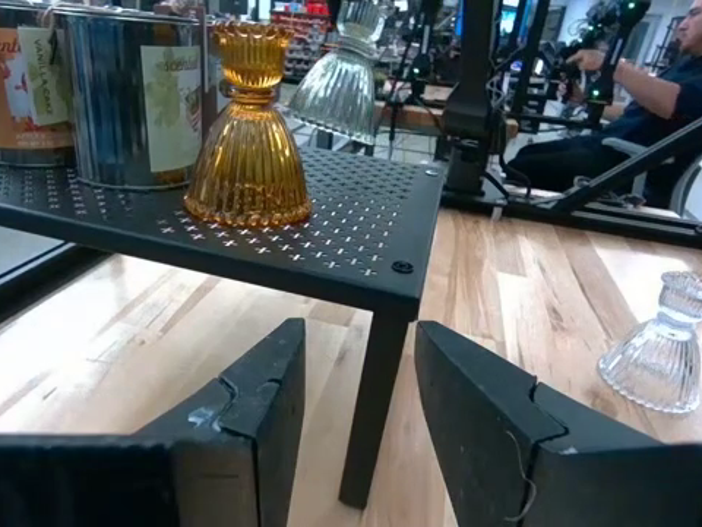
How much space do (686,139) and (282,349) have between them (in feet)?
2.54

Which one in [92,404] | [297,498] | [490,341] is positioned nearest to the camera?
[297,498]

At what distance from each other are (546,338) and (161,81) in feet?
1.19

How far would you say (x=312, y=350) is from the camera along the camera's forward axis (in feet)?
1.22

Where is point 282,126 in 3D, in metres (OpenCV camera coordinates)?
(-0.035, -0.071, 0.244)

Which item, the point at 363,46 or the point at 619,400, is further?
the point at 619,400

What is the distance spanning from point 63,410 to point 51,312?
0.404 ft

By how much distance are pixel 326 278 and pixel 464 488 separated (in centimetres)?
12.0

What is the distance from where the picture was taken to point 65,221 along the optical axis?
0.710 feet

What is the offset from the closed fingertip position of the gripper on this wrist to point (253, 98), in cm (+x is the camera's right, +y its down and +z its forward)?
(-5.2, -10.1, 12.1)

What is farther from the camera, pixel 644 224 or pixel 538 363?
pixel 644 224

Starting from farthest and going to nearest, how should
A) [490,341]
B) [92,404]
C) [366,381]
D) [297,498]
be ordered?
[490,341] > [92,404] > [297,498] > [366,381]

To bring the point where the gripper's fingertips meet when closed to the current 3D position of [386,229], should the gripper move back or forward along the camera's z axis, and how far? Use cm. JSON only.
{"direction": "forward", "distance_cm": 13.8}

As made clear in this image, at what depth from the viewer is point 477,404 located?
0.08 m

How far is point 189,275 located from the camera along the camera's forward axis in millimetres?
450

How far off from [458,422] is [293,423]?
0.03 meters

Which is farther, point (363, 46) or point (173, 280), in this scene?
point (173, 280)

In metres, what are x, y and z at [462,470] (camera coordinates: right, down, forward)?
(0.020, 0.036, 0.084)

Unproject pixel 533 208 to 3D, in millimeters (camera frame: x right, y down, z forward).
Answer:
(266, -80, 711)

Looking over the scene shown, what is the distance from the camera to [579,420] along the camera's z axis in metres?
0.06

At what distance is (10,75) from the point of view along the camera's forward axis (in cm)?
25.3

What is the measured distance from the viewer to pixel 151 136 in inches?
9.82

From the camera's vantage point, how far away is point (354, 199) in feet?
0.92

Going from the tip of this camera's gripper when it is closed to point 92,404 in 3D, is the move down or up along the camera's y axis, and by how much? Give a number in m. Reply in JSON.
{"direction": "down", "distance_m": 0.070}

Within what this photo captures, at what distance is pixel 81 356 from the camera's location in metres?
0.33

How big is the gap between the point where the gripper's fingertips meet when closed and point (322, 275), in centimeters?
8.8

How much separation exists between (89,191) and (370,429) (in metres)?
0.20
